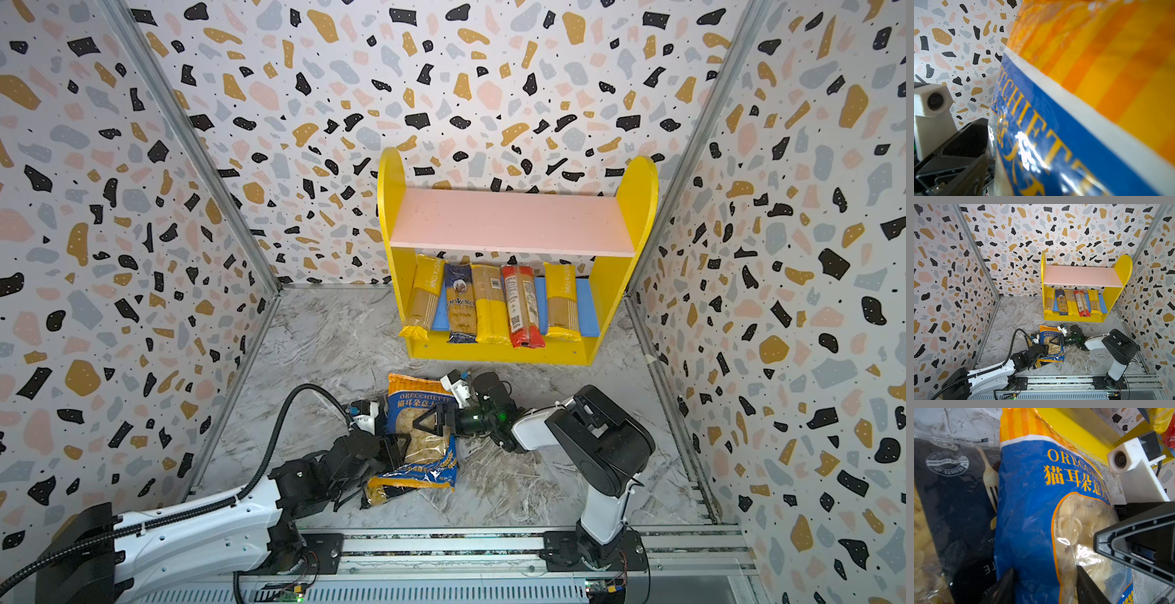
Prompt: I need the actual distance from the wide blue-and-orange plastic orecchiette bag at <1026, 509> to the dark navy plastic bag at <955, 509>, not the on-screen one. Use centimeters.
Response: around 6.1 cm

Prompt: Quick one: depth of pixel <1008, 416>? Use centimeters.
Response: around 11.0 cm

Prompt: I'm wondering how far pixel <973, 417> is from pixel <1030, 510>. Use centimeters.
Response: around 20.1 cm

